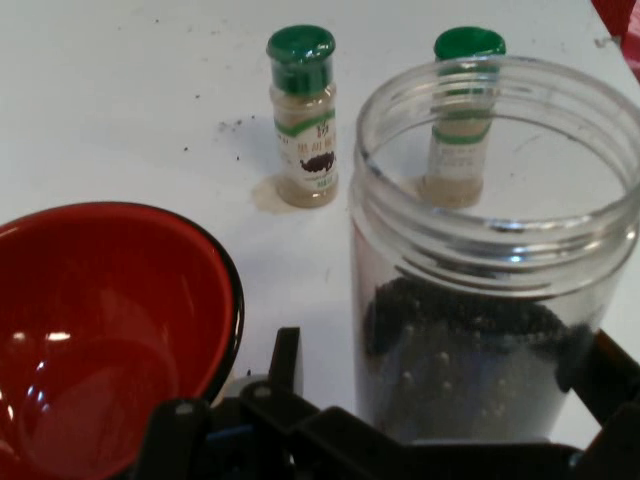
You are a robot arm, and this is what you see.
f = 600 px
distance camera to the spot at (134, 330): 12.1 in.
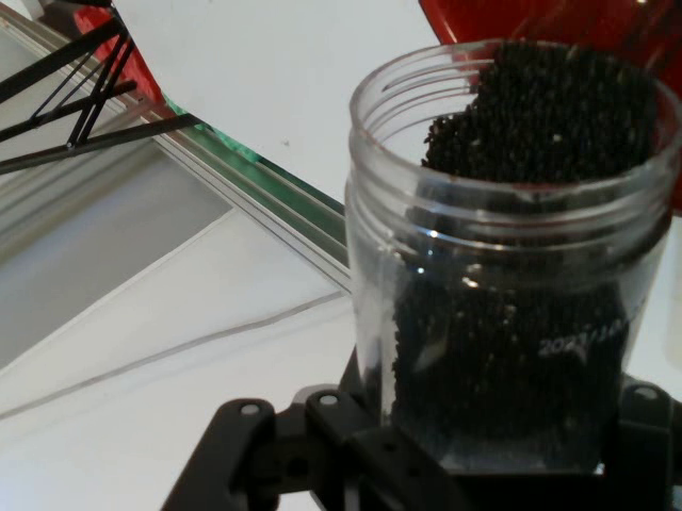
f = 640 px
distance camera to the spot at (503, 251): 4.3 in.
